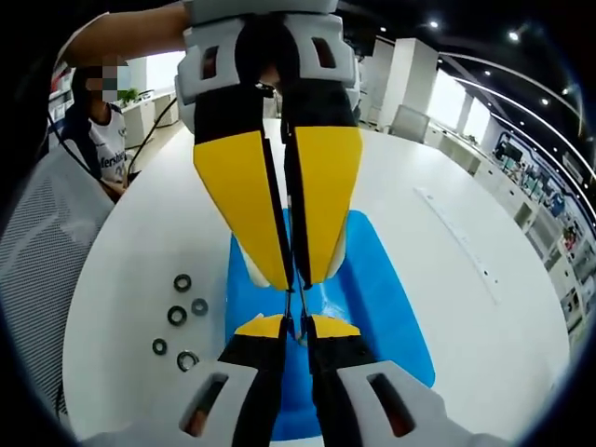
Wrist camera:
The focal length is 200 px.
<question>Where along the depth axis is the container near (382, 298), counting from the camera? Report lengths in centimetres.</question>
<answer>Roughly 13.3 cm.</answer>
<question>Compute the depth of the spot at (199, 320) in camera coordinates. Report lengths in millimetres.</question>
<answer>Roughly 136 mm.</answer>
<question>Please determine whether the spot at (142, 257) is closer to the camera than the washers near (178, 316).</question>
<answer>Nope.</answer>
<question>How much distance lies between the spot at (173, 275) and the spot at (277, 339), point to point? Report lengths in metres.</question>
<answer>Roughly 0.142 m.</answer>
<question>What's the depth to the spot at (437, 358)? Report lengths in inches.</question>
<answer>Roughly 4.9 in.</answer>
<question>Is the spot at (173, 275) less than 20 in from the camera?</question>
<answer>Yep.</answer>
